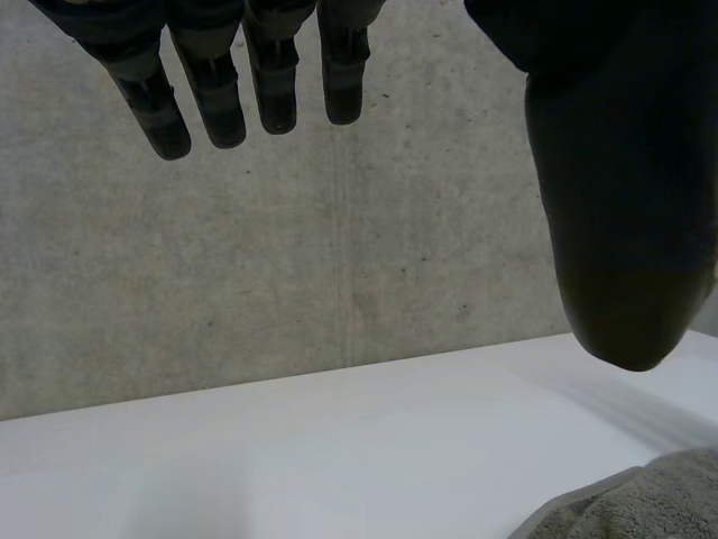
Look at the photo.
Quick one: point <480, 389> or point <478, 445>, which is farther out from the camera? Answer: point <480, 389>
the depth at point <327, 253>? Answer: 686 mm
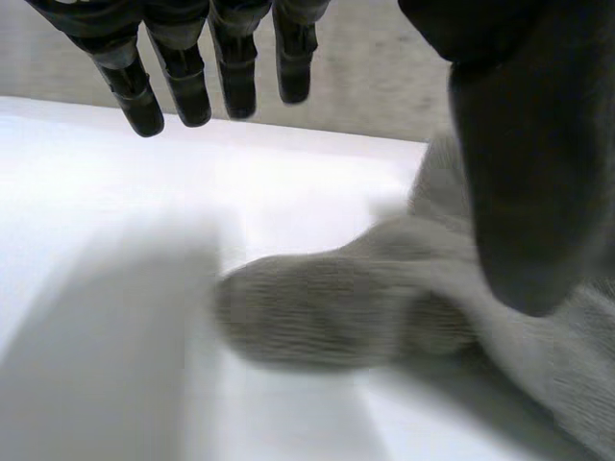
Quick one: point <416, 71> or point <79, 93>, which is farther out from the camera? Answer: point <416, 71>
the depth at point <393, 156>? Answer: 594 mm
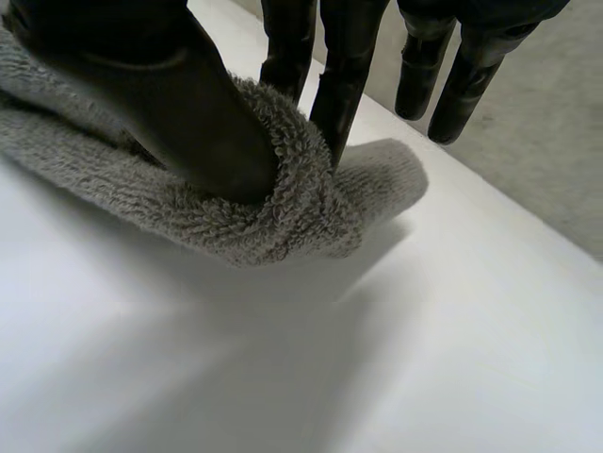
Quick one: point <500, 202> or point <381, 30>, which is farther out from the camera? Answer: point <381, 30>
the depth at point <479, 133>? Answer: 597 mm
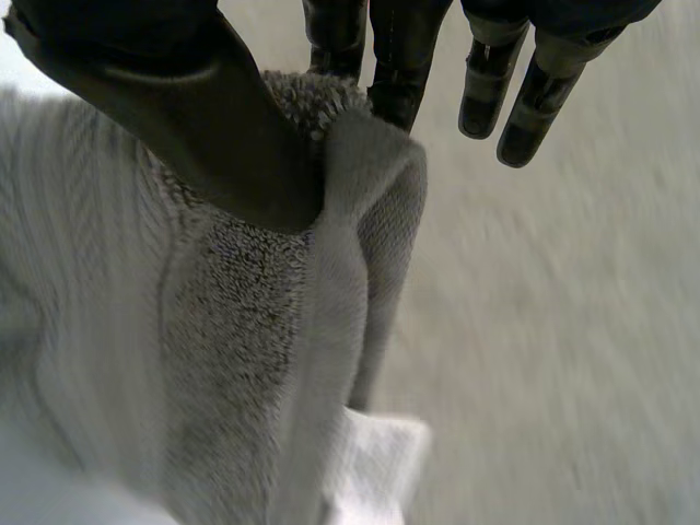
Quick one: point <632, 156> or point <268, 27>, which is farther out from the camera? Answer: point <268, 27>
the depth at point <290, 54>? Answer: 602 mm
